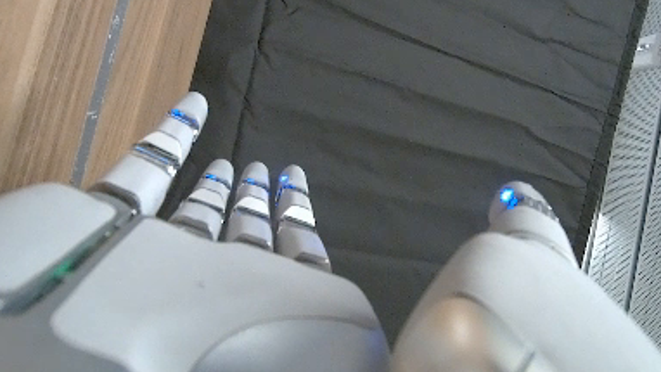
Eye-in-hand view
The spot at (568, 90) is at a depth of 78.8cm.
The spot at (352, 213) has a depth from the camera of 68.8cm.
In camera coordinates, the spot at (61, 75) has a depth of 20.7cm.
